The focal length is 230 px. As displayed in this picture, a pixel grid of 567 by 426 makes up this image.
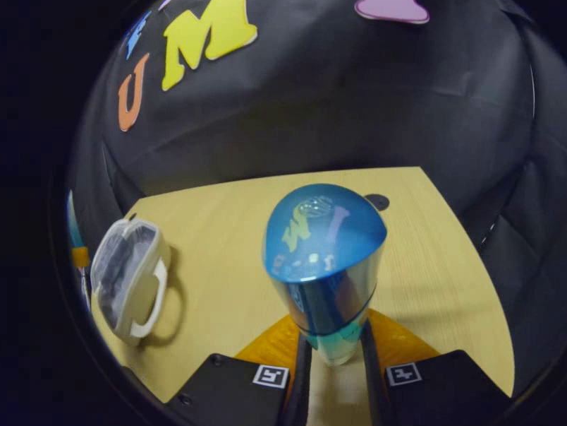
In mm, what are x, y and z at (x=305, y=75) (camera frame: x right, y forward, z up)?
(33, 447, 358)

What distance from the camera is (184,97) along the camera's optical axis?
55.7 cm

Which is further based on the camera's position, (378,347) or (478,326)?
(478,326)

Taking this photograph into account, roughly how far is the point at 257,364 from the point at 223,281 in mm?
279

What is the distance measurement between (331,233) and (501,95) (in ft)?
2.305

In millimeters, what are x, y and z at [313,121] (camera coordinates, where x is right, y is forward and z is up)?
(65, 528, 257)

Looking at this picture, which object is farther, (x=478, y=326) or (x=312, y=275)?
(x=478, y=326)

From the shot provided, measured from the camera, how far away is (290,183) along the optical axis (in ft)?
1.853

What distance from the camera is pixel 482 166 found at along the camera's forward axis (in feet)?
1.546

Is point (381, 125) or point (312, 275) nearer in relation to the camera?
point (312, 275)

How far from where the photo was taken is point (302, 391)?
0.197 ft

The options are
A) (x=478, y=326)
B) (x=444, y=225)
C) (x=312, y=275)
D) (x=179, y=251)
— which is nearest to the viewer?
(x=312, y=275)

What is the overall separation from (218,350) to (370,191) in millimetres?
427

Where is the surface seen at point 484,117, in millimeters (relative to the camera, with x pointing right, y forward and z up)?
(500, 385, 303)

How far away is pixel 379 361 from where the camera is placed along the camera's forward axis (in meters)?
0.071

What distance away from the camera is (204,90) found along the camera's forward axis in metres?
0.528

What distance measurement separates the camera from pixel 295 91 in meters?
0.479

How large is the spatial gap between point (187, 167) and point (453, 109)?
2.621 feet

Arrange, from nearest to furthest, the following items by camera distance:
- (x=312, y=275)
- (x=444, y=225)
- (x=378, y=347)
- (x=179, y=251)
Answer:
(x=312, y=275) < (x=378, y=347) < (x=444, y=225) < (x=179, y=251)

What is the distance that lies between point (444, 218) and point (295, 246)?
1.241ft

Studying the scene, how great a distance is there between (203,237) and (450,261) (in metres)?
0.441

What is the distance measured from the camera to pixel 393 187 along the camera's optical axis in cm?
44.8

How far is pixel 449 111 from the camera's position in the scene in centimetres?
41.5
